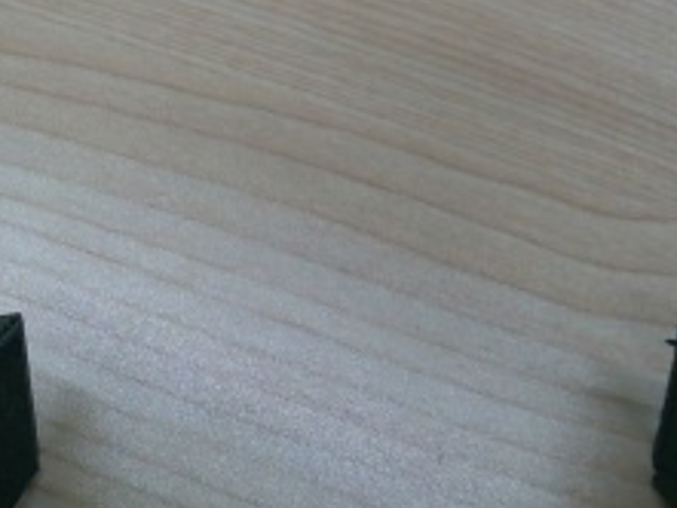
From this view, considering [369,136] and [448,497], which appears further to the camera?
[369,136]

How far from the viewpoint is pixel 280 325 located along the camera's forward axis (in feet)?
0.355

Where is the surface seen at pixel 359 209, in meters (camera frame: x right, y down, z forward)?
(0.003, -0.008, 0.118)

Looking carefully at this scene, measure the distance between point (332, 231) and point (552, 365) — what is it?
1.66 inches

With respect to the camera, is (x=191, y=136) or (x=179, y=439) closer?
(x=179, y=439)

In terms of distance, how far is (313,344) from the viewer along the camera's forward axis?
0.107 metres

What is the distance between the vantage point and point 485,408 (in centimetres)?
10.5

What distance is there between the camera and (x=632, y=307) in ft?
0.373

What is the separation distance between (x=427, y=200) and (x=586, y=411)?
0.142 ft

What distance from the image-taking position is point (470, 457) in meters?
0.101

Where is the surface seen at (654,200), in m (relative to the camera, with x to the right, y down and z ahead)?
(0.055, -0.009, 0.122)

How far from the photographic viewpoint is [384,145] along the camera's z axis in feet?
0.406

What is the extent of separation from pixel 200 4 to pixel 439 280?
0.073 metres

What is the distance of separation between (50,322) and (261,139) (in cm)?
4.9

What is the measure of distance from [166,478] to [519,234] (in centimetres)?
7.1

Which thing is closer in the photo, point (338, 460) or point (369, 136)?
point (338, 460)

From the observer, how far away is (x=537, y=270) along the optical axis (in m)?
0.115

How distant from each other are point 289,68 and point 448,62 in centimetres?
3.1

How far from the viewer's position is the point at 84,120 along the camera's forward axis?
0.122 metres

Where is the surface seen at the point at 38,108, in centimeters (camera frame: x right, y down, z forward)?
(-5.6, -2.7, 12.2)

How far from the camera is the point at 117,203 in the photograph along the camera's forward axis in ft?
0.378
